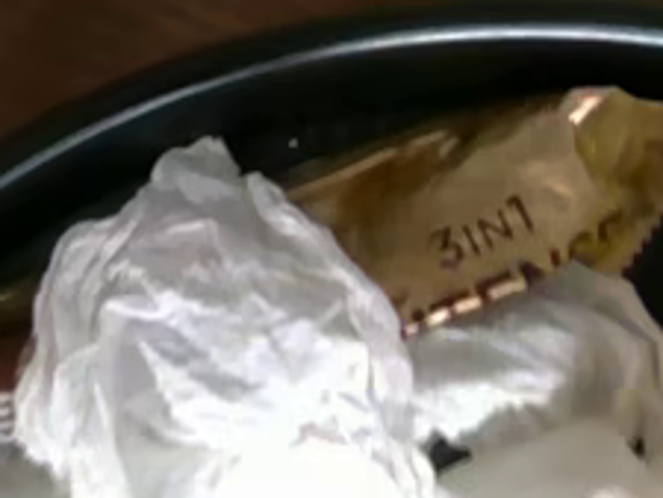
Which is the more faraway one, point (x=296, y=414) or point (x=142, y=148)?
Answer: point (x=142, y=148)
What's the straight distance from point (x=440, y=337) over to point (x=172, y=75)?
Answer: 2.6in
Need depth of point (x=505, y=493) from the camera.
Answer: 6.3in
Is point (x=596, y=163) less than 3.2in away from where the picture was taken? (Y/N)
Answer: N
